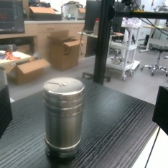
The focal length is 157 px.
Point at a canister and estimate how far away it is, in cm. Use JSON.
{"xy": [64, 117], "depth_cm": 14.5}
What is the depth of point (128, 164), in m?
0.166
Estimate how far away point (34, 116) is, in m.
0.236
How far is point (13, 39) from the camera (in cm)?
238.5
